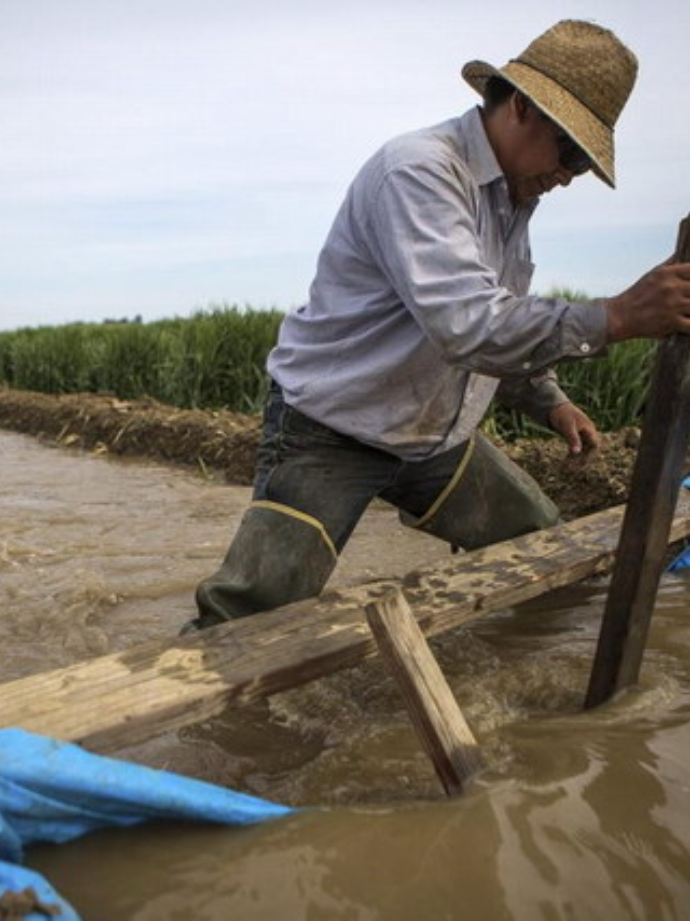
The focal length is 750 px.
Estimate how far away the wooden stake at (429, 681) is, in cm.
127.5
